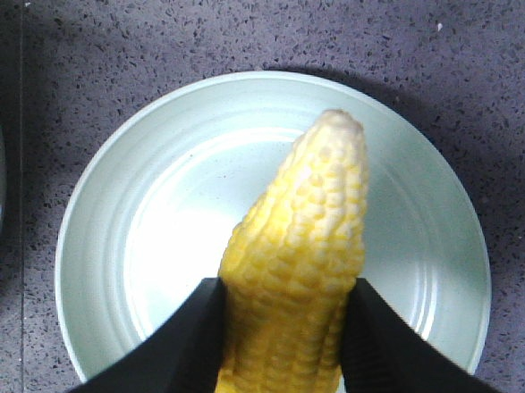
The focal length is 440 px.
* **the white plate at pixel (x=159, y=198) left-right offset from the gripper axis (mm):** left by 62
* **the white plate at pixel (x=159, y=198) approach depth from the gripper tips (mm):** 106
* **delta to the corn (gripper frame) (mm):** right by 2, up by 18 and back by 6
